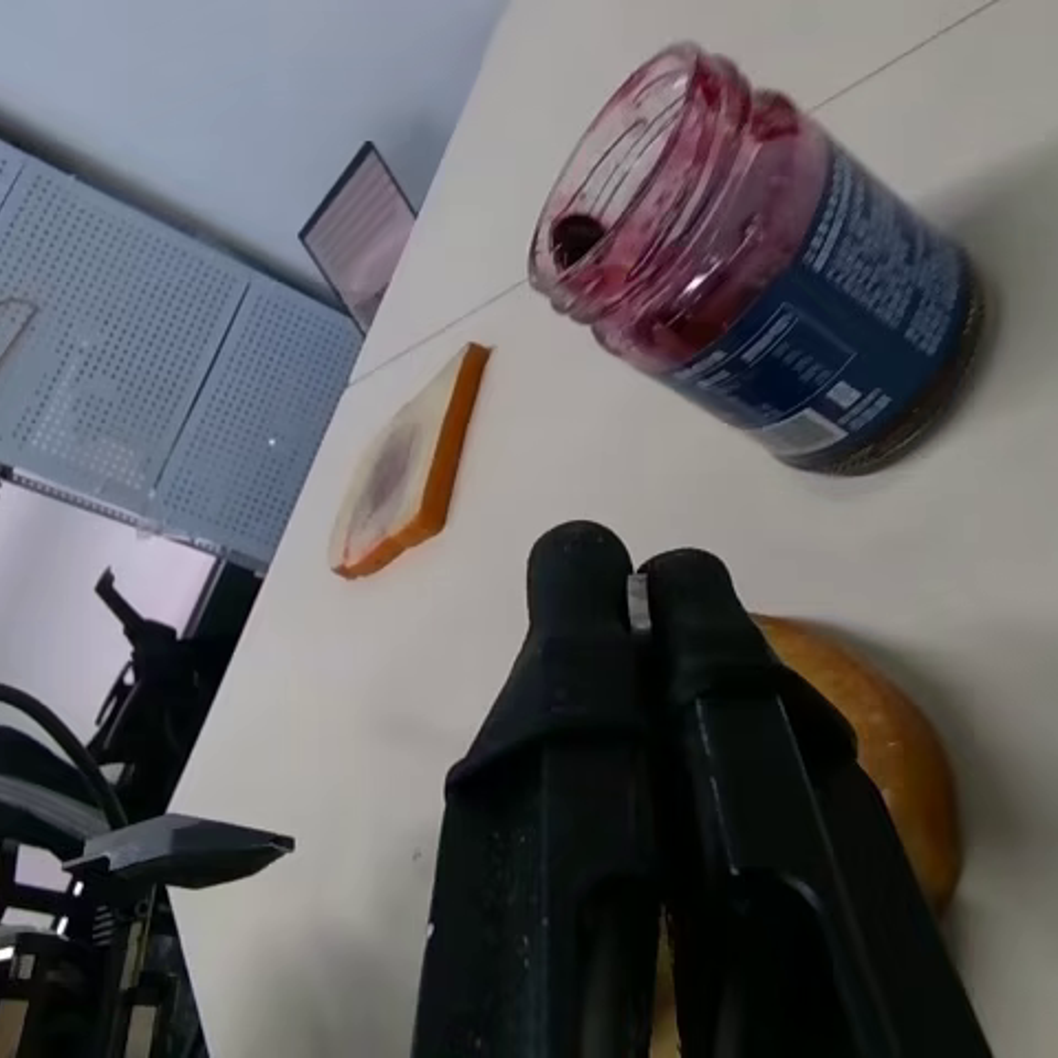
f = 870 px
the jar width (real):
5 centimeters
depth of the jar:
15 centimeters
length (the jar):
9 centimeters
